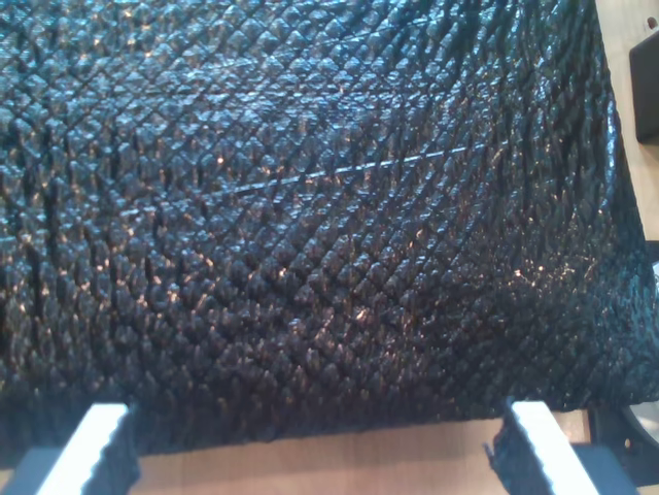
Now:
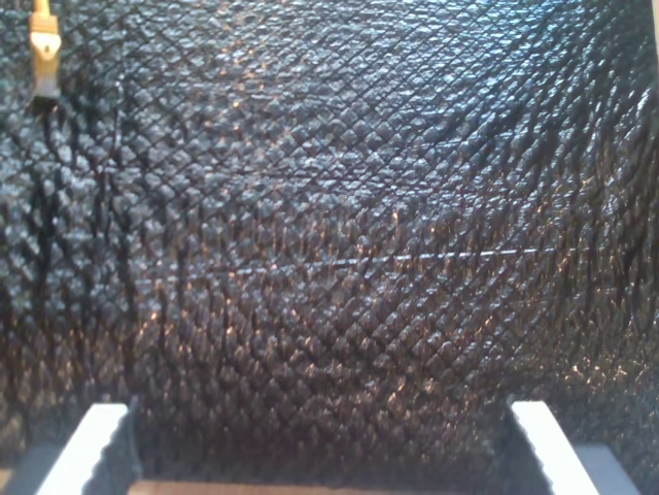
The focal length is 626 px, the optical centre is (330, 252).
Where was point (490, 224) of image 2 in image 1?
[412, 125]
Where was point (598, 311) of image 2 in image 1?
[538, 207]
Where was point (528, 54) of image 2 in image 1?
out of view
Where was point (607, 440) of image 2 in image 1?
[559, 346]
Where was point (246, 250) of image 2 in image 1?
[129, 187]
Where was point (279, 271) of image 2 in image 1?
[172, 208]
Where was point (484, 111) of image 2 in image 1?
out of view
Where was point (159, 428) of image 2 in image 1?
[49, 407]
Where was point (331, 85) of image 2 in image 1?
out of view
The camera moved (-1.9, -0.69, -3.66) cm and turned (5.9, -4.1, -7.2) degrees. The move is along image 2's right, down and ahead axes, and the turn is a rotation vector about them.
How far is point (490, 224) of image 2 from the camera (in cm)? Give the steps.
In image 1: (412, 125)
Lens distortion: small
With the camera's turn undone = (412, 125) rotated by (-5.9, 4.1, 7.2) degrees = (468, 204)
Parallax in x = 468 - 490 = -22 px
Pixels from centre = 468 - 330 = 138 px
Depth = (focal length · move right - pixels from centre · move ahead) / parallax = (626 · (-1.9) - 138 · (-3.66)) / (-22) = (-1189.4 - (-505.08)) / (-22) = -684.32 / (-22) = 31.1 cm
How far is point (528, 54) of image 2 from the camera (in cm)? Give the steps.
In image 1: out of view, so can't triangulate
Depth by eye ≈ 35.9 cm
